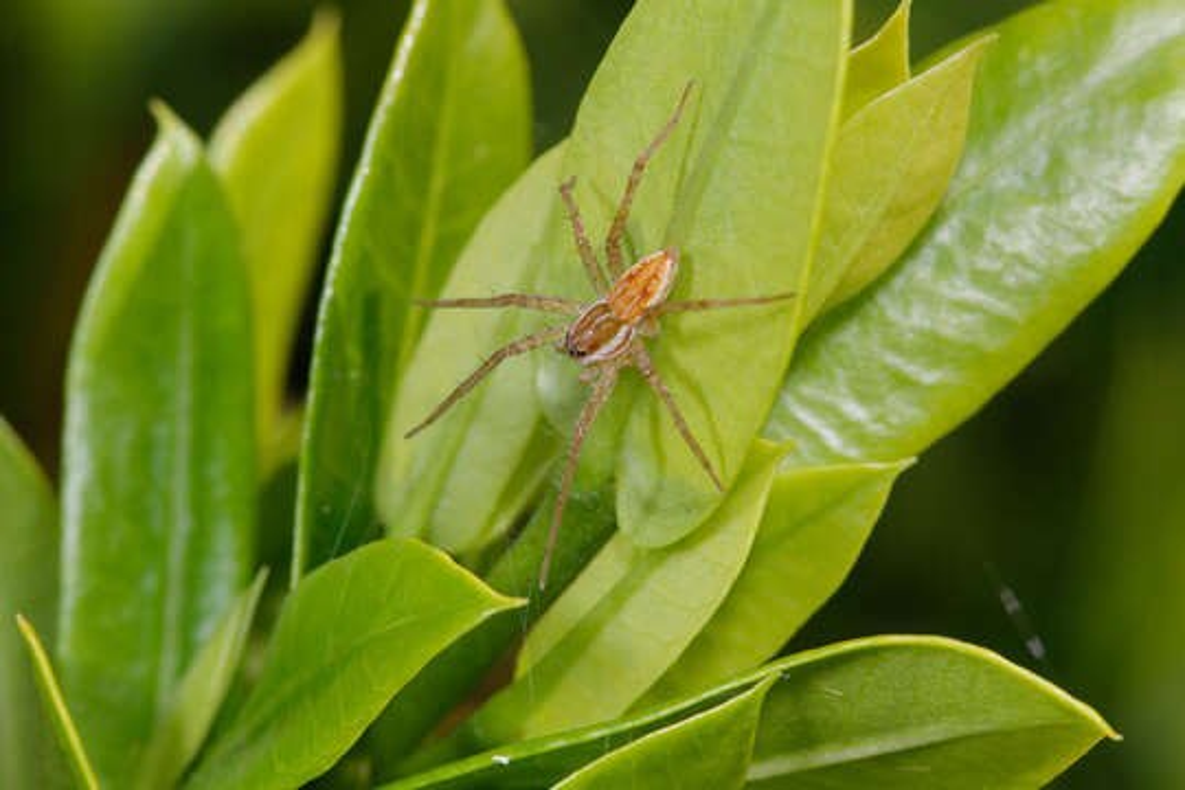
Prompt: How far is the yellow-green leaf located at (281, 196) from me, looking through this camera? Use centimeters. Answer in a sentence.
Response: Seen from the camera, the yellow-green leaf located at (281, 196) lies at a depth of 15.2 centimetres.

